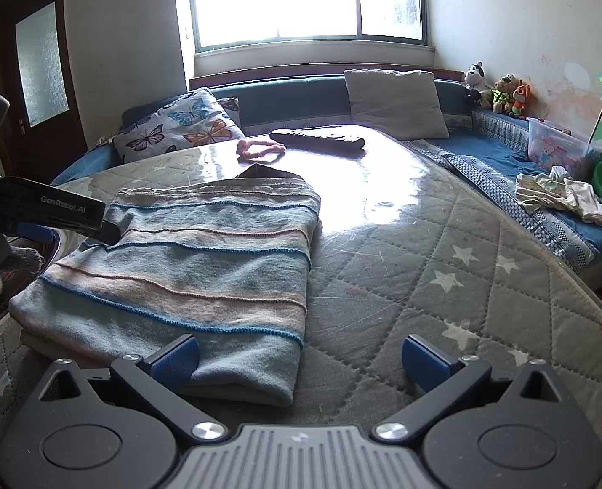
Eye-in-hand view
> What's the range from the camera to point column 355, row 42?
220.5 cm
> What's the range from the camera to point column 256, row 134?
174.7 cm
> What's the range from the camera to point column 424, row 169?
37.3 cm
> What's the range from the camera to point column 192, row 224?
23.8 cm
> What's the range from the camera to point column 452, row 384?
7.1 cm
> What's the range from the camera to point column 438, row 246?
23.0 cm
